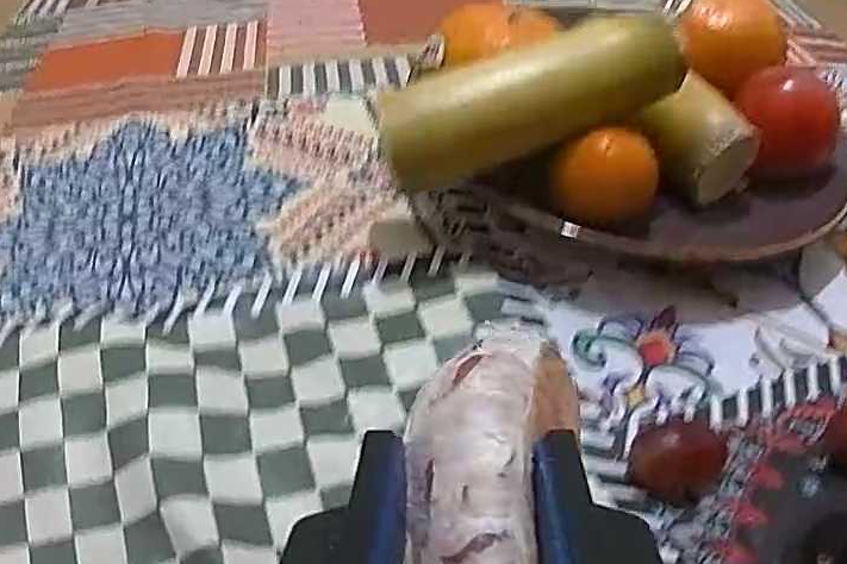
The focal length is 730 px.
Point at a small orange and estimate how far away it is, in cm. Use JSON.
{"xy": [602, 181], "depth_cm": 23.9}
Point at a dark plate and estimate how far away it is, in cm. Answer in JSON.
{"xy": [760, 224], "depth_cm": 26.5}
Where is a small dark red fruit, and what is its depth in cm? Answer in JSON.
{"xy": [674, 459], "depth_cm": 18.5}
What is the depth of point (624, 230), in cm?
25.5
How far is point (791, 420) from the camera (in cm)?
21.2
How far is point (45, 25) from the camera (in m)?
0.788
